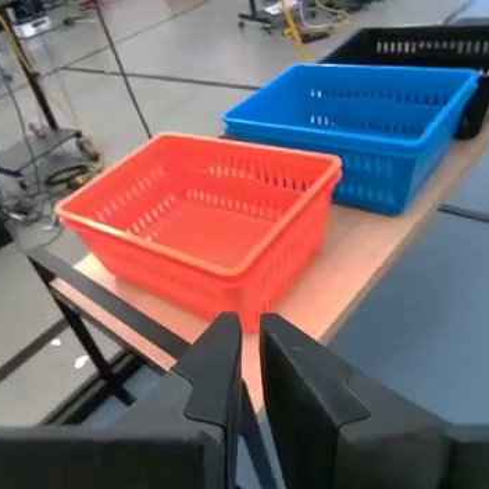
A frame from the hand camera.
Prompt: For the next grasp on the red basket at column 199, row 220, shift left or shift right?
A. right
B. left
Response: B.

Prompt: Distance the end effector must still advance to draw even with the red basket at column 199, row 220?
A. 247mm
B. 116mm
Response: A.

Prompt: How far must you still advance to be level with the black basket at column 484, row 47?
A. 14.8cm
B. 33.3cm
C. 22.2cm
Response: B.

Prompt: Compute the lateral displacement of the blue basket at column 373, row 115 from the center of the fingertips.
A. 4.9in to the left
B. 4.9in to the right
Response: B.

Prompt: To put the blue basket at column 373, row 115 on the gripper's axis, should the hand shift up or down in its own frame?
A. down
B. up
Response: B.

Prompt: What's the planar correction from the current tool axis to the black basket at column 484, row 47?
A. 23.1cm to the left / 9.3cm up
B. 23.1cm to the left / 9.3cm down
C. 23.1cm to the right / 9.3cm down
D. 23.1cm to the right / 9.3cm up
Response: D.

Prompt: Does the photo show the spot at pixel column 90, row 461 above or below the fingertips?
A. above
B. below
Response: B.

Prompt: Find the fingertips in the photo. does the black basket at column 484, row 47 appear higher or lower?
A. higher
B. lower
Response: A.

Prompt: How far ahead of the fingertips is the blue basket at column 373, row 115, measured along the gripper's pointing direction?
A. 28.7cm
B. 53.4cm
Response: A.

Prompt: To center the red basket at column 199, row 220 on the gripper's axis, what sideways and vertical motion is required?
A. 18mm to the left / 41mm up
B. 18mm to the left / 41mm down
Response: B.

